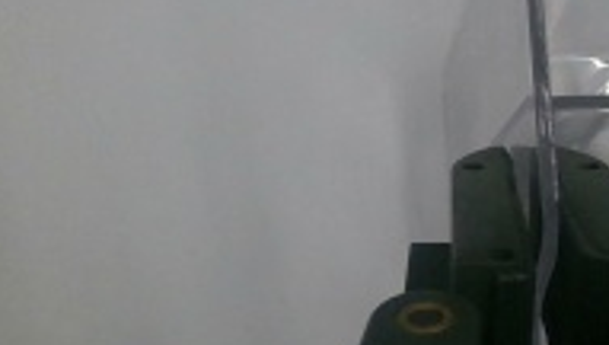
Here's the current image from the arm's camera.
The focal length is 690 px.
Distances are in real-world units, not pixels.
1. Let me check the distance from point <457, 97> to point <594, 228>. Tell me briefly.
Looks like 4.1 inches.
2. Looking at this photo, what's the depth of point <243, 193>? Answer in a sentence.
I'd say 7.7 inches.
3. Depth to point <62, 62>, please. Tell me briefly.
About 8.0 inches from the camera.
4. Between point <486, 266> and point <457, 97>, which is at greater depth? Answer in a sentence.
It would be point <457, 97>.
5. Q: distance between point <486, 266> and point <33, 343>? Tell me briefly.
Close to 5.7 inches.
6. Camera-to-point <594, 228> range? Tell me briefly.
Maybe 3.0 inches.
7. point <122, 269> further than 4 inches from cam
Yes
